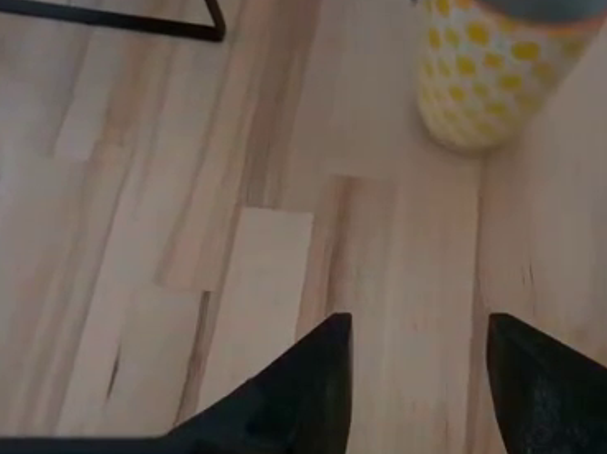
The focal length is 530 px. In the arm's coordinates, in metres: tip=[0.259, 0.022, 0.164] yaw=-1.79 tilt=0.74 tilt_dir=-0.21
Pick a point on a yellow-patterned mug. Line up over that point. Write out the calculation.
Yellow-patterned mug: at (502, 50)
Going straight down, the gripper lands at: (405, 418)
Error right in the image ≈ 0.041 m
Error up in the image ≈ 0.138 m
Image right, in the arm's axes = (cos(yaw), sin(yaw)) = (cos(-1.79), sin(-1.79)) = (-0.217, -0.976)
Image up, in the arm's axes = (-sin(yaw), cos(yaw)) = (0.976, -0.217)
Move = error right × image right + error up × image up = 0.041 × (-0.217, -0.976) + 0.138 × (0.976, -0.217) = (0.126, -0.070) m
Target = tip + move = (0.259, 0.022) + (0.126, -0.070) = (0.385, -0.048) m
Length of the move = √(0.126² + (-0.070)²) = 0.144 m
Lined up before moving (within 0.02 m)? 0.144 ≥ 0.02, so no
